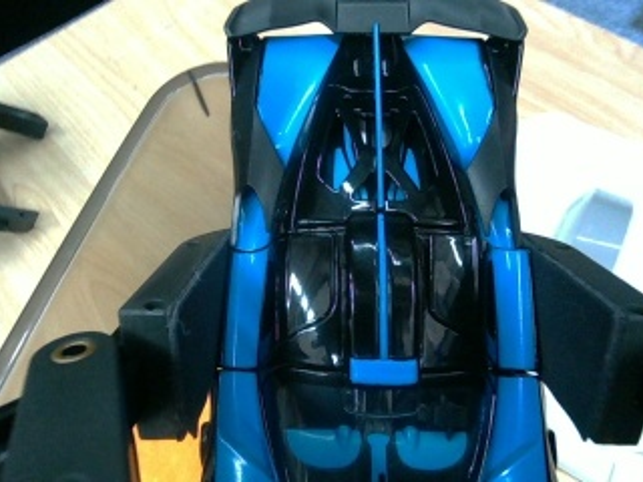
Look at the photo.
- Say the depth of the spot at pixel (x=175, y=396).
- 6.8 cm
- Which would the camera see as farther away: the spot at pixel (x=497, y=252) or the spot at pixel (x=65, y=53)?
- the spot at pixel (x=65, y=53)
- Depth estimate for the spot at pixel (x=89, y=161), please.
- 36.8 cm
- How far off is the spot at pixel (x=565, y=153) from whoever took this picture?
- 33.7 cm
- Guess how far the spot at pixel (x=451, y=161) is from the lens.
- 9.0 cm
